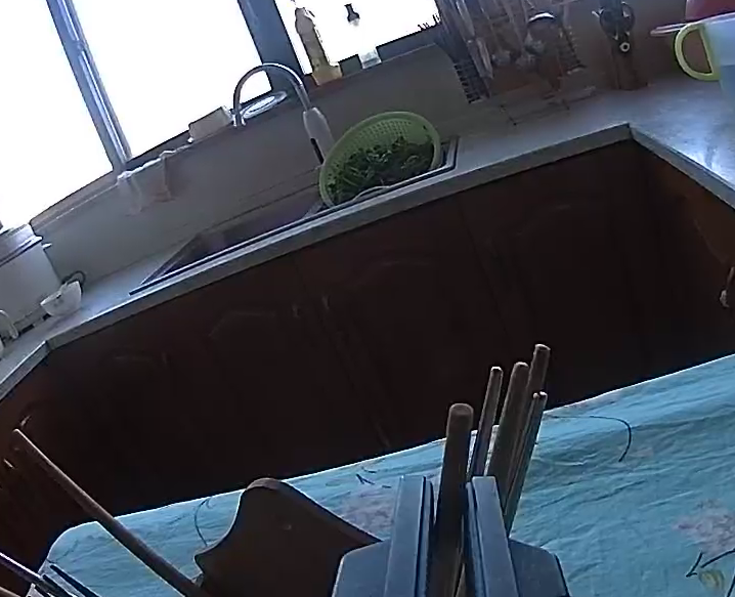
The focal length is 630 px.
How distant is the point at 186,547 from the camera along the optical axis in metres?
0.488

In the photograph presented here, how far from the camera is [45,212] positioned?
76.03 inches

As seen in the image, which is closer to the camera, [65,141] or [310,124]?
[310,124]

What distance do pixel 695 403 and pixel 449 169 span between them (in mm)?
847

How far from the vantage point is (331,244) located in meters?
1.184

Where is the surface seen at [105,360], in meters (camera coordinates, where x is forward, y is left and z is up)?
(1.372, 0.611, -0.137)

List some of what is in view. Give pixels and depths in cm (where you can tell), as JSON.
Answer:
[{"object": "single wooden chopstick", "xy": [455, 451]}, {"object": "green colander", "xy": [381, 154], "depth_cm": 138.8}]

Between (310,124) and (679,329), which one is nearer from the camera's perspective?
(679,329)

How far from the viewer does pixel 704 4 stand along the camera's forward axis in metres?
1.120

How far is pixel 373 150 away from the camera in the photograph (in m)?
1.402

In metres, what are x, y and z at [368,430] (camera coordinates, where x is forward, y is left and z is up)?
(1.323, 0.001, -0.280)

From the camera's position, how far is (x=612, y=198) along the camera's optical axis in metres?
1.062

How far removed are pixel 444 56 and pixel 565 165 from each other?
1.970 ft

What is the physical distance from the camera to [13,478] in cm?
115.5

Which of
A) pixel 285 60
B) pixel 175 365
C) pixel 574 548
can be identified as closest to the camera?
pixel 574 548

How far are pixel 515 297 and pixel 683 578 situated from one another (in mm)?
907

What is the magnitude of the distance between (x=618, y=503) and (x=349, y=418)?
99.8cm

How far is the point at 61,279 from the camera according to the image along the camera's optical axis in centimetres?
191.8
